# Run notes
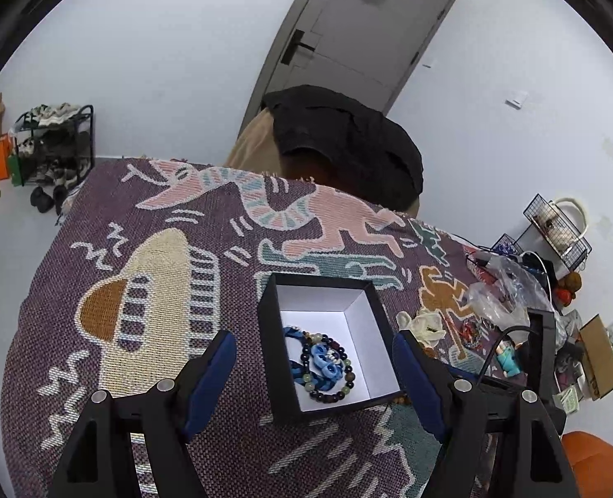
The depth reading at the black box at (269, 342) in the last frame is 8 inches.
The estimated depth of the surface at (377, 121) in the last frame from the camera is 25 inches.
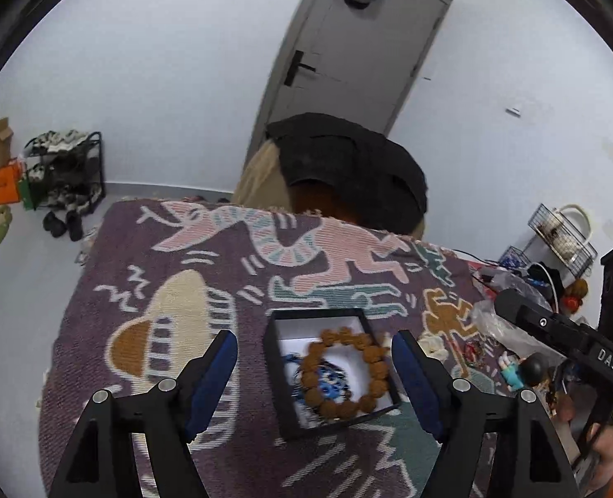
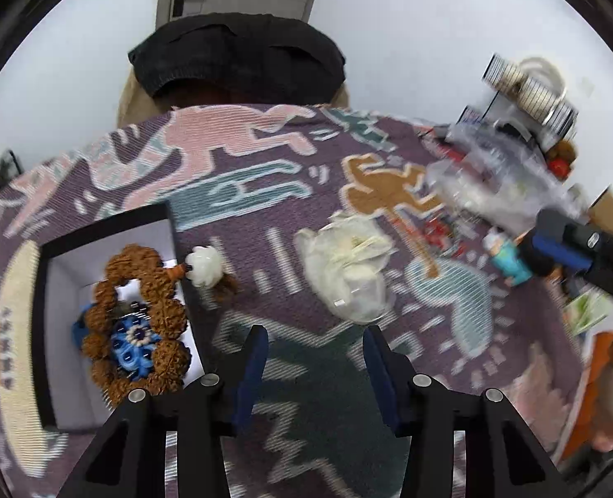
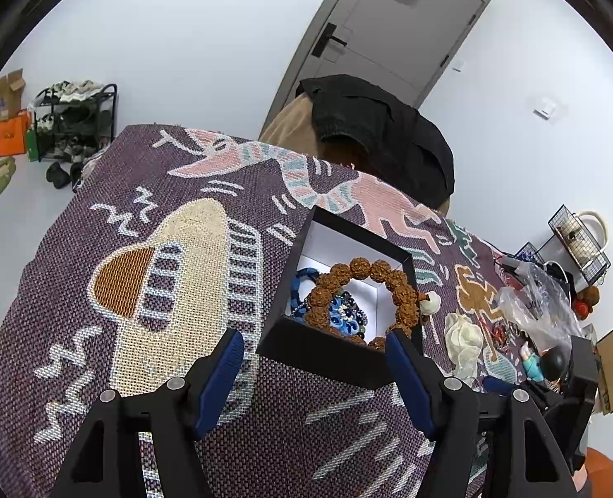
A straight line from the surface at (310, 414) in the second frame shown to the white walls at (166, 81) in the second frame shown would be 65 inches long.
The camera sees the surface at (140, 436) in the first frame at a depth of 5 inches.
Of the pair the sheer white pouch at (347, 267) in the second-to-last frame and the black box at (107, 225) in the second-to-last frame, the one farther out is the sheer white pouch.
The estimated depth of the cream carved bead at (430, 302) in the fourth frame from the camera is 7 inches.
